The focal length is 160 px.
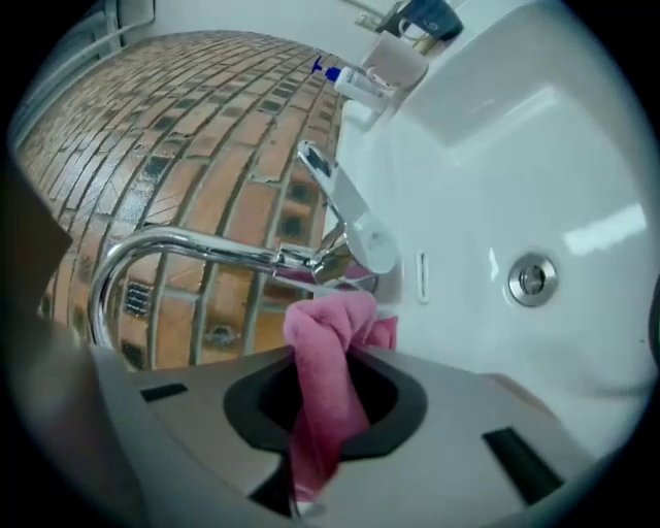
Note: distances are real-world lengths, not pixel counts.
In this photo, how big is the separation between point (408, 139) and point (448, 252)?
189 millimetres

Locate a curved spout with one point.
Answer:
(174, 248)

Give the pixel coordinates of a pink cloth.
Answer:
(328,376)

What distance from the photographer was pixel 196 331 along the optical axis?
143mm

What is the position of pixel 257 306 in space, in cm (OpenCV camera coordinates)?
(-9.1, 5.6, 18.2)

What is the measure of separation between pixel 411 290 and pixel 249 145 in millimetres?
325

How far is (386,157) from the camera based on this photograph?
21.2 cm

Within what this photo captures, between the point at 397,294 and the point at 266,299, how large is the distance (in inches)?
6.12

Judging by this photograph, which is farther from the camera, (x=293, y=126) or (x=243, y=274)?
(x=293, y=126)

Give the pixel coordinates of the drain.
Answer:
(533,277)

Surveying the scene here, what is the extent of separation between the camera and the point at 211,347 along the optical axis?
0.148m

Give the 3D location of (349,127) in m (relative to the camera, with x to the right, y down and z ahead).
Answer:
(0.048, -0.333, 0.311)

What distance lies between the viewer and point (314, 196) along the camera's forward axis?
247 mm

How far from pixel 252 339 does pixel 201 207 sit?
0.188m

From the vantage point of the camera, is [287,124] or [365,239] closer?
[365,239]

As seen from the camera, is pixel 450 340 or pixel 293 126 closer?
pixel 450 340

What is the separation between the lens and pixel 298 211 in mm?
230

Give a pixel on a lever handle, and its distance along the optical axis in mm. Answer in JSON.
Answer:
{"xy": [345, 211], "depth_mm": 97}

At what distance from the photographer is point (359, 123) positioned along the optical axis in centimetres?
29.7

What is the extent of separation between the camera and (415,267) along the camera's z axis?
5.62 inches

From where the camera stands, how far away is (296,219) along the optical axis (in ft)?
0.743
